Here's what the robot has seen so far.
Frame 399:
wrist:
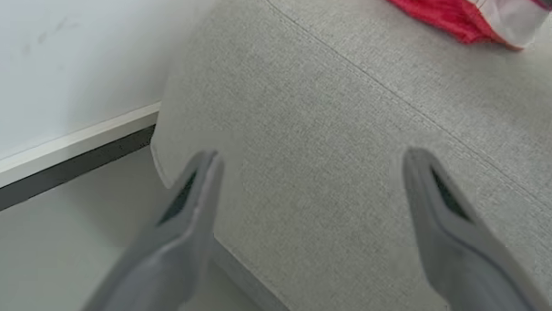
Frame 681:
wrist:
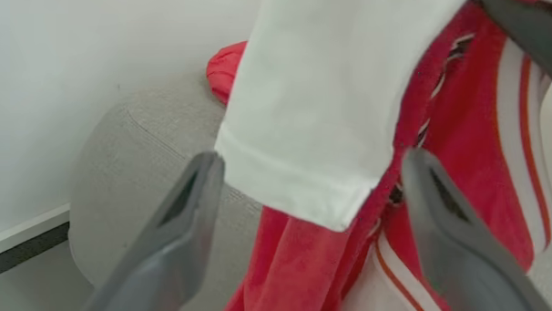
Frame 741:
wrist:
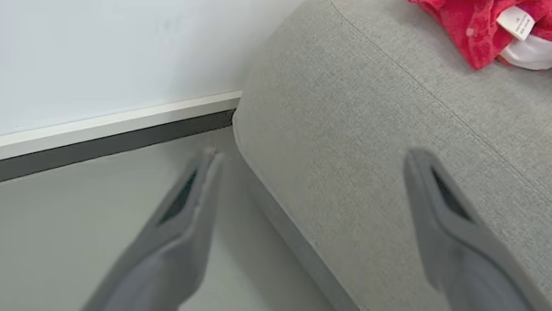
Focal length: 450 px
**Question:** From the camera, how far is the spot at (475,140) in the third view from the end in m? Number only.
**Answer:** 0.299

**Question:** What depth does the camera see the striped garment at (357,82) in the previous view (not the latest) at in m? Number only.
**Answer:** 0.155

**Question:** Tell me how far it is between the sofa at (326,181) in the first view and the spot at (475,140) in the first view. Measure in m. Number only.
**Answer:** 0.110

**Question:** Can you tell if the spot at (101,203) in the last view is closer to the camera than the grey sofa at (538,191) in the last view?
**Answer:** No.

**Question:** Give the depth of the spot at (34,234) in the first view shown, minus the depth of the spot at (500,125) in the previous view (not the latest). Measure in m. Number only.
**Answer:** 0.310

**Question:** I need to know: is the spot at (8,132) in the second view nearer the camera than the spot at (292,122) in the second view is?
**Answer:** No.

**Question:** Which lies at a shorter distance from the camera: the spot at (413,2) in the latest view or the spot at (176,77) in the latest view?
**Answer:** spot at (413,2) in the latest view

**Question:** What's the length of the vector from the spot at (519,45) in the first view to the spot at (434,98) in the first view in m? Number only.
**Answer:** 0.097

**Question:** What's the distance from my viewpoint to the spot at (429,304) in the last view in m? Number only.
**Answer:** 0.399

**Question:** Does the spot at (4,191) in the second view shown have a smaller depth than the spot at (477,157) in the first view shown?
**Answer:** No.

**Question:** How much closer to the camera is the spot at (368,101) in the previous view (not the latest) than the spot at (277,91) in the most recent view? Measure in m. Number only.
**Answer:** 0.336

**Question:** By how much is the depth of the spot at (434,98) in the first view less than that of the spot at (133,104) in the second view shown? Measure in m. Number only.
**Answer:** 0.209

